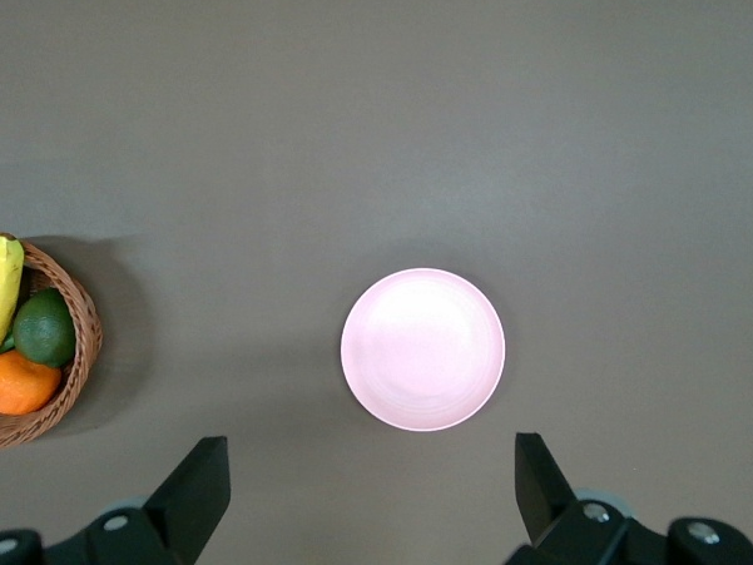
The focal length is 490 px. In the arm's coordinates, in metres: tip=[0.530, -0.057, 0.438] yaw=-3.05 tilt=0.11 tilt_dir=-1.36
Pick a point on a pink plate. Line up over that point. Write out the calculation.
Pink plate: at (424, 350)
Where the gripper would land: (397, 314)
Offset right in the picture ≈ 0.033 m
Offset up in the picture ≈ -0.045 m
Picture right, in the arm's axes = (cos(yaw), sin(yaw)) = (cos(-3.05), sin(-3.05)) = (-0.996, -0.091)
Picture up, in the arm's axes = (-sin(yaw), cos(yaw)) = (0.091, -0.996)
Move = offset right × picture right + offset up × picture up = 0.033 × (-0.996, -0.091) + (-0.045) × (0.091, -0.996) = (-0.037, 0.042) m
Goal = tip + move = (0.530, -0.057) + (-0.037, 0.042) = (0.493, -0.015) m
Length of the move = √((-0.037)² + 0.042²) = 0.056 m
Lined up before moving (within 0.02 m)? 0.056 ≥ 0.02, so no
